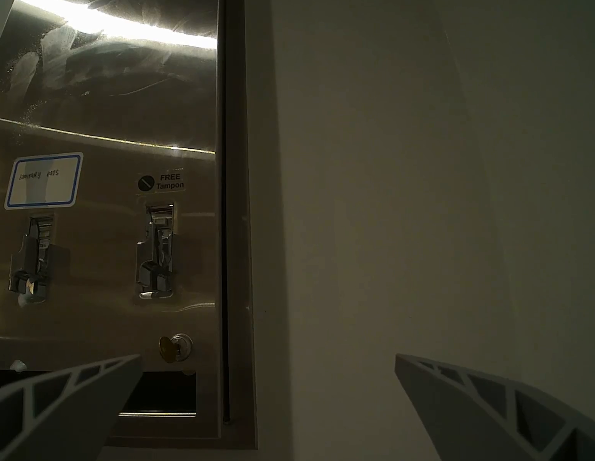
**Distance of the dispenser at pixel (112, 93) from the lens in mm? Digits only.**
374

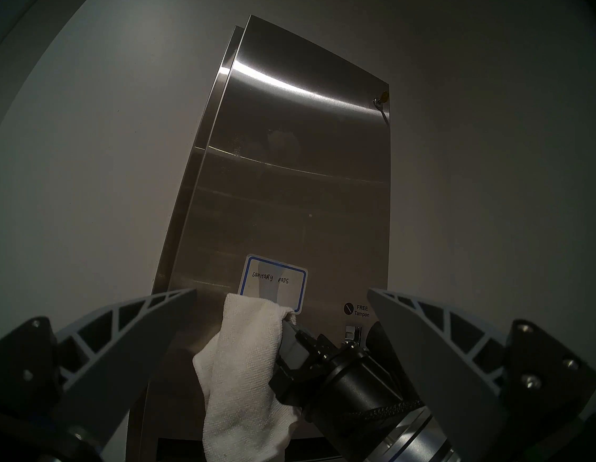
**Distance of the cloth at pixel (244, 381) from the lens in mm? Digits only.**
219

